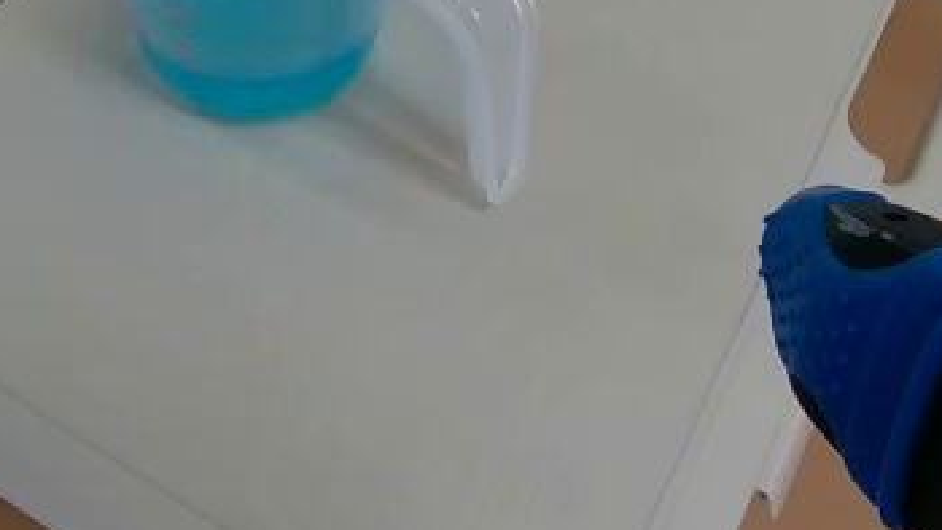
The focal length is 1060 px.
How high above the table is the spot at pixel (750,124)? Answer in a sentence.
Its height is 0.000 meters.

